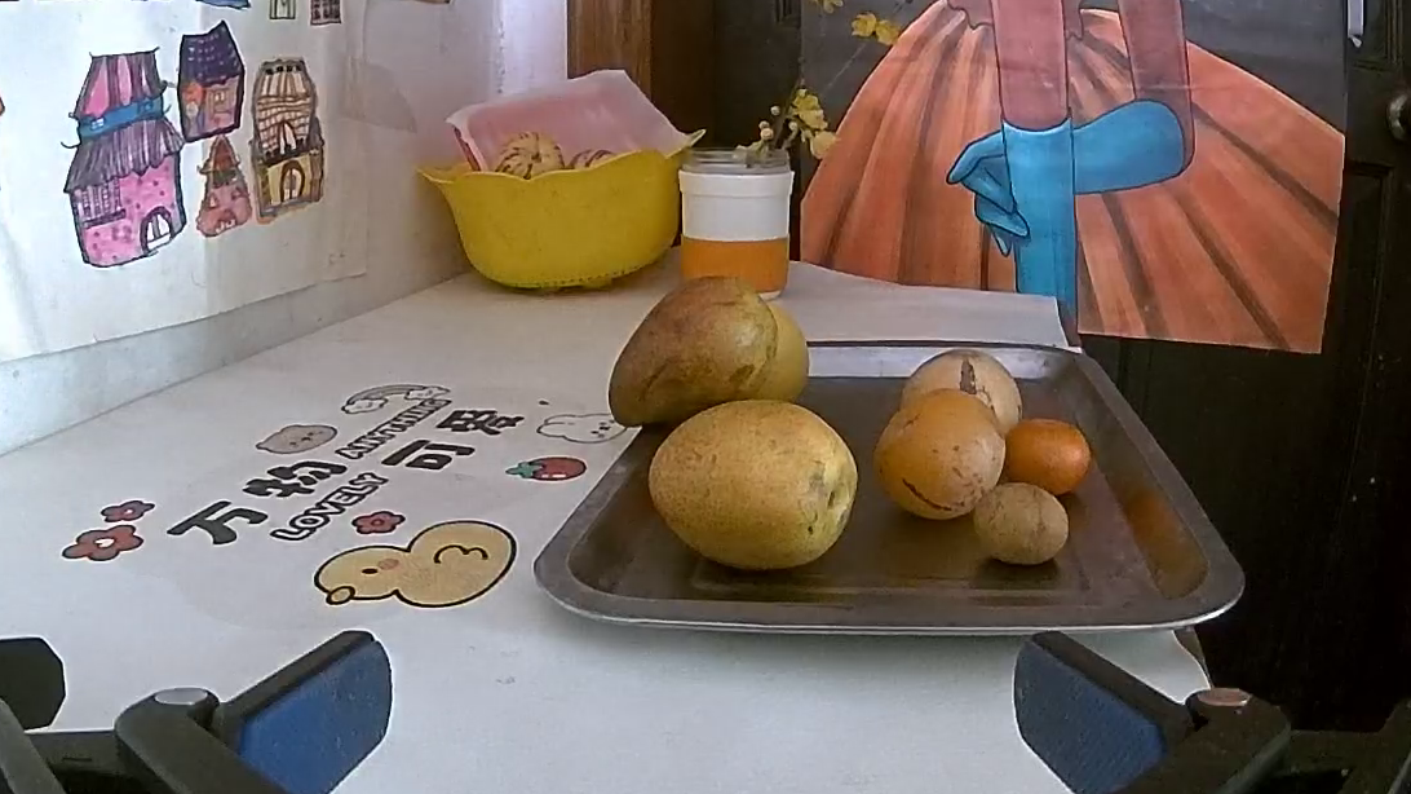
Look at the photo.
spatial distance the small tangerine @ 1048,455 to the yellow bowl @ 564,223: 430 millimeters
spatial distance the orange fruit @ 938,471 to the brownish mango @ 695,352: 107 millimeters
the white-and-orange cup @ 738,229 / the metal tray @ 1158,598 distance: 478 millimeters
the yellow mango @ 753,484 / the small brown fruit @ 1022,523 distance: 83 millimeters
